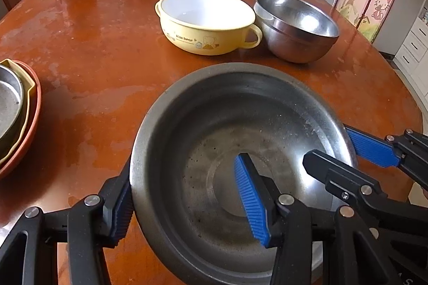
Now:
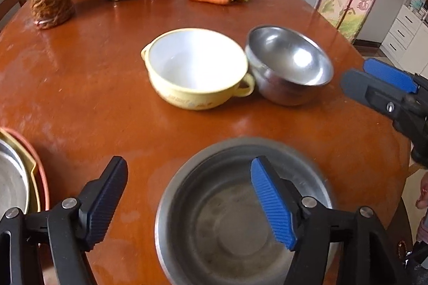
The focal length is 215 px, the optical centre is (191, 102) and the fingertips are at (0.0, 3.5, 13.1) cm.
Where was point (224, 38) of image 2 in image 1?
out of view
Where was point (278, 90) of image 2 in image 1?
[285, 40]
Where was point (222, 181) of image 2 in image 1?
[221, 117]
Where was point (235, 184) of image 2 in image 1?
[236, 124]
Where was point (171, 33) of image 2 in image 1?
out of view
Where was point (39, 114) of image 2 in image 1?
[48, 57]
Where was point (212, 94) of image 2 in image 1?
[219, 33]
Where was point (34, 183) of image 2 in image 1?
[28, 101]
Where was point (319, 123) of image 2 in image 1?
[328, 86]
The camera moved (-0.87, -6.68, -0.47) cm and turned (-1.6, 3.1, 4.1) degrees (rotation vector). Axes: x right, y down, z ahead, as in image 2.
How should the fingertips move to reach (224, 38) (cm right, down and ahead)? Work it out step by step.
In image 1: out of view, so can't triangulate
Depth ≈ 26.2 cm
Right of the camera ≈ 4.2 cm
Down from the camera ≈ -8.1 cm
Offset = (right, down, depth) - fingertips = (4.2, -8.1, 26.2) - (0.0, 3.5, 13.1) = (4.2, -11.6, 13.1) cm
Between the fingers? no
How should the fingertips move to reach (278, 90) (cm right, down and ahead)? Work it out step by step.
In image 1: (285, 40)
Lens distortion: too large to triangulate
Depth ≈ 22.1 cm
Right of the camera ≈ 9.5 cm
Down from the camera ≈ -1.3 cm
Offset = (right, down, depth) - fingertips = (9.5, -1.3, 22.1) - (0.0, 3.5, 13.1) = (9.5, -4.8, 9.0) cm
Between the fingers? no
